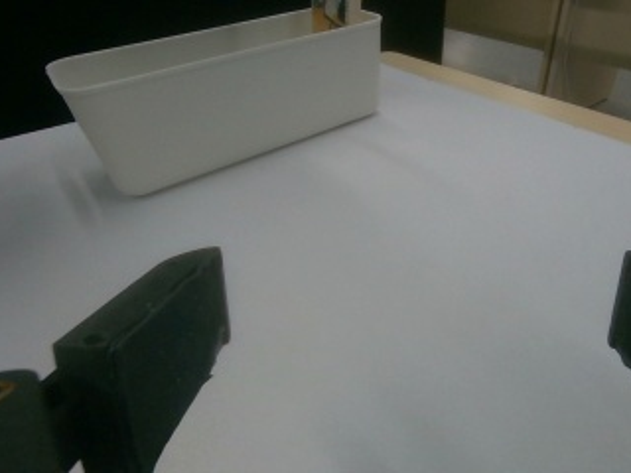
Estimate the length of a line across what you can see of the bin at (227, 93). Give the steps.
Real size ≈ 26.0 cm
Opposite edges: (84, 130), (380, 62)
Size in pixels = sqrt((380 - 84)^2 + (130 - 62)^2) = 304 px
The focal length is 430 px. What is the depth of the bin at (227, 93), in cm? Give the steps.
Depth = focal length * real size / size in pixels = 430 * 26.0 / 304 = 36.8 cm
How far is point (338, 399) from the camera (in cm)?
20.7
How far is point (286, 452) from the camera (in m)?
0.189
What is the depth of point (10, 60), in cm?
50.5
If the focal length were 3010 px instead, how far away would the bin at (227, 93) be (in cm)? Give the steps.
Depth = focal length * real size / size in pixels = 3010 * 26.0 / 304 = 257.4 cm
